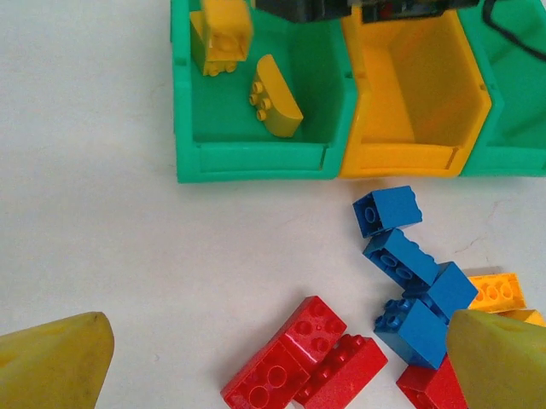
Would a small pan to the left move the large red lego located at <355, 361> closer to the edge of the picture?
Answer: yes
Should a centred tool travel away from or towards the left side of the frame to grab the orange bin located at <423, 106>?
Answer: away from
